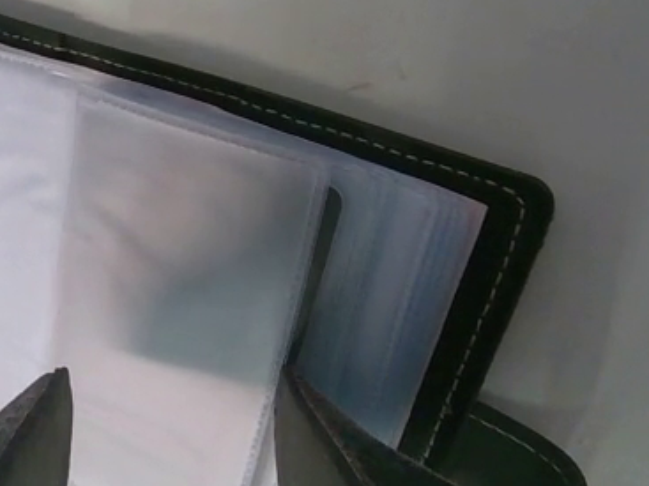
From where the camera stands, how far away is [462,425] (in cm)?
14.1

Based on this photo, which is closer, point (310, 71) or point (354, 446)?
point (354, 446)

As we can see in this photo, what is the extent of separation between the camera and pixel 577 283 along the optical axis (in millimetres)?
132

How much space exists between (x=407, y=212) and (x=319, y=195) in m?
0.016

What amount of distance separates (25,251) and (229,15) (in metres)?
0.070

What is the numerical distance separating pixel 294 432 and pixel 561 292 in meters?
0.049

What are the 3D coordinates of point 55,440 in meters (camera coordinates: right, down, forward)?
(-0.045, 0.033, 0.121)

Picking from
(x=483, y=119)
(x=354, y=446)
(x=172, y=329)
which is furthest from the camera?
(x=172, y=329)

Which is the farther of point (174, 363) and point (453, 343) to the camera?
point (174, 363)

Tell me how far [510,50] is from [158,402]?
97mm

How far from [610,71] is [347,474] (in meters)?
0.071

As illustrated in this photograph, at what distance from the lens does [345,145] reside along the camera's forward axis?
0.139m

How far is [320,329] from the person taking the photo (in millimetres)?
146

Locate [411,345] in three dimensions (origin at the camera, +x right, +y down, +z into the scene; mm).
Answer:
(15, 19, 141)

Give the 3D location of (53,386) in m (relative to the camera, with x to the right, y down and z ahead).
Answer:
(-0.047, 0.025, 0.127)

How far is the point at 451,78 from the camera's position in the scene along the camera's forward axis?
13.2cm

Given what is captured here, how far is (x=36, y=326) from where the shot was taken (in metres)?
0.171

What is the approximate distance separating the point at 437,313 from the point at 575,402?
0.088 feet

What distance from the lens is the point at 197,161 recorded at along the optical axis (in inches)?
5.72

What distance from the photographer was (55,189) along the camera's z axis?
15.9cm

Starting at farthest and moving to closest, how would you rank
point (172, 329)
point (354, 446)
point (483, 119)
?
point (172, 329), point (483, 119), point (354, 446)

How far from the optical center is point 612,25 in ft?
0.398
